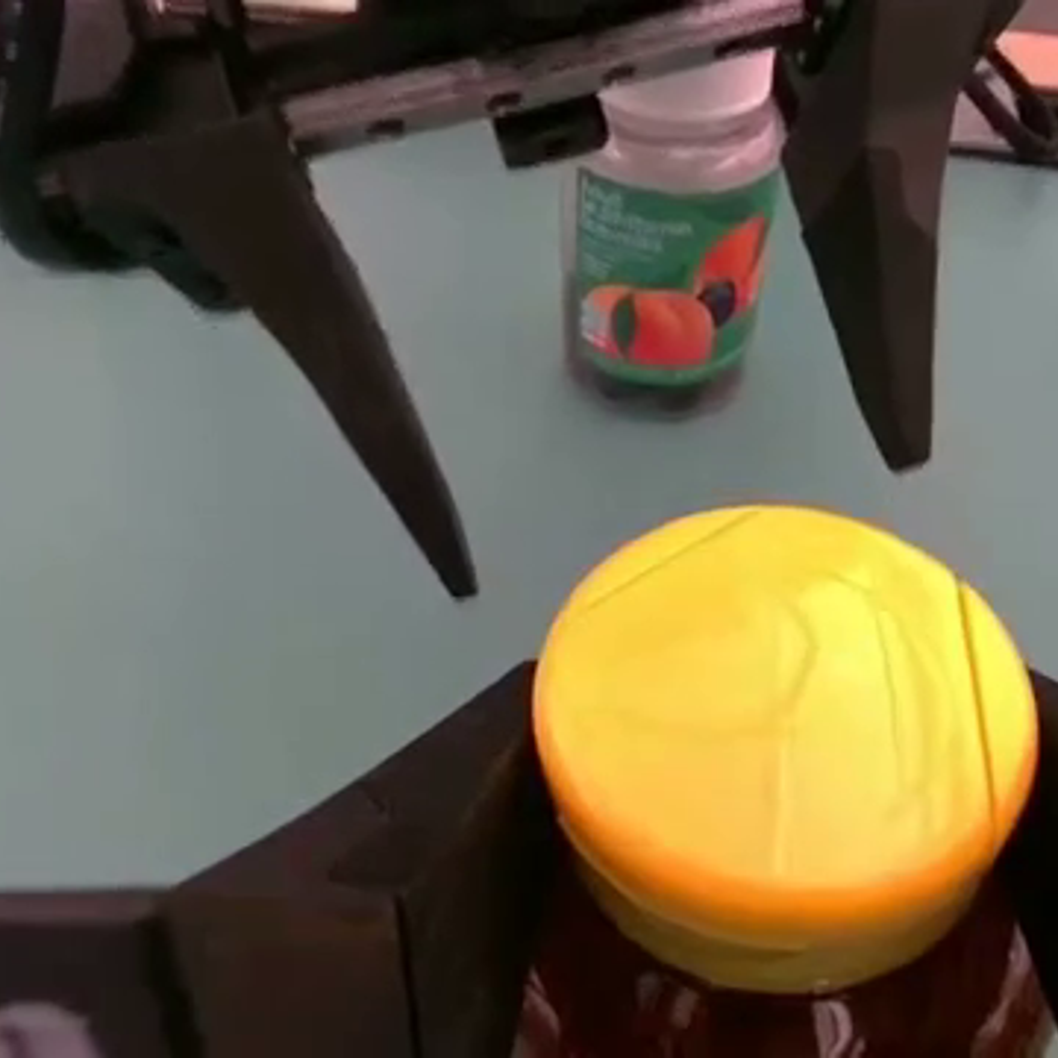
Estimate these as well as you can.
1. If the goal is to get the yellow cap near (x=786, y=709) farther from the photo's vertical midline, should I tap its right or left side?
left
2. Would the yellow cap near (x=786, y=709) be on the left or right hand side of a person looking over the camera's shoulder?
right
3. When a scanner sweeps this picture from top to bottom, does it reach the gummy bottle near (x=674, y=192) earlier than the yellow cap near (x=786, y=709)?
yes
